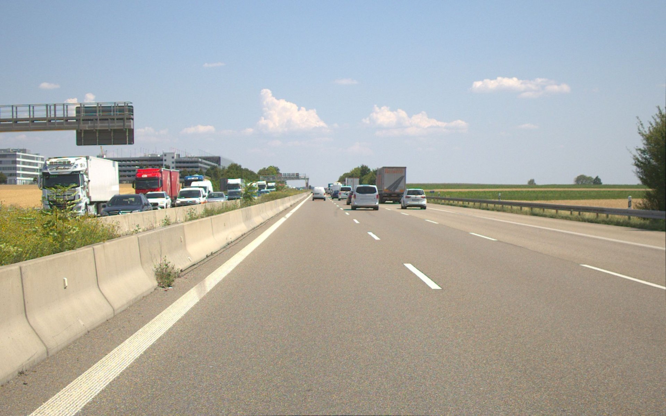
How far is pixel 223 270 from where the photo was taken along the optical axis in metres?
21.9

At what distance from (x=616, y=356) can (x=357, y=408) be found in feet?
11.8

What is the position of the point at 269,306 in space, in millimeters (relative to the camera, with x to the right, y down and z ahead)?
(-787, 1315, 15321)

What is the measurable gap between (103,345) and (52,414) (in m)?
3.44

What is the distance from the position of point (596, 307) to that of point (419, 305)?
231 cm

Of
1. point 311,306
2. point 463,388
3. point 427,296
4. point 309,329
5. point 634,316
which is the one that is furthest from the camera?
point 427,296

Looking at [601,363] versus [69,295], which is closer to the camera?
[601,363]

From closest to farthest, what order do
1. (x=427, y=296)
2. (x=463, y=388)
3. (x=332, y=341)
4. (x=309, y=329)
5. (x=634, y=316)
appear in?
(x=463, y=388) → (x=332, y=341) → (x=309, y=329) → (x=634, y=316) → (x=427, y=296)

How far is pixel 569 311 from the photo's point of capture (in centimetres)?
1496

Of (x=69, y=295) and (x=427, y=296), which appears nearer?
(x=69, y=295)

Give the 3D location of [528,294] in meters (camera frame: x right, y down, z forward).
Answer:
(2.93, 1.33, 17.61)

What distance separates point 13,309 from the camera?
9802 mm

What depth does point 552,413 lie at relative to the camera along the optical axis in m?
8.09

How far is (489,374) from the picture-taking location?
970 centimetres

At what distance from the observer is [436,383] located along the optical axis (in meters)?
9.33

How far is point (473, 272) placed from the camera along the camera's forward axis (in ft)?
71.8

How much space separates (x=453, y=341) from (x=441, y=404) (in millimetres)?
3495

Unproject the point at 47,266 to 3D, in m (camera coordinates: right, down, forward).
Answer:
(-2.65, 0.59, 11.12)

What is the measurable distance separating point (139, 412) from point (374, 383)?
2.03 meters

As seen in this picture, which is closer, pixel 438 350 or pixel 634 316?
pixel 438 350

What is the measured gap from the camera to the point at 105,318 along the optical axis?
12.8 metres

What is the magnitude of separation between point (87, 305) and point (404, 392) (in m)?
4.80

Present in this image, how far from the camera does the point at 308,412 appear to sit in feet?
27.2
